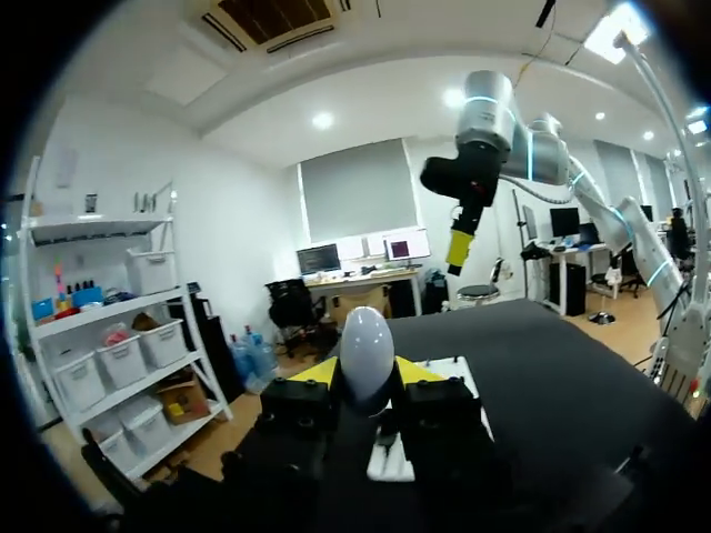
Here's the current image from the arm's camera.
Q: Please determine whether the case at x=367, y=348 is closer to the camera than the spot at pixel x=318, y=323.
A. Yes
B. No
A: A
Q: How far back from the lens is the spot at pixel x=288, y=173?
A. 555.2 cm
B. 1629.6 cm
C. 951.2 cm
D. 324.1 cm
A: D
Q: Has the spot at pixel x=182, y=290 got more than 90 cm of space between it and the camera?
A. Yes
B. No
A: A
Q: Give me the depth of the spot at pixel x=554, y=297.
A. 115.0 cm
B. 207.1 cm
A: B
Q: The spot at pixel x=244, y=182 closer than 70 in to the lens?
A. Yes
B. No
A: B
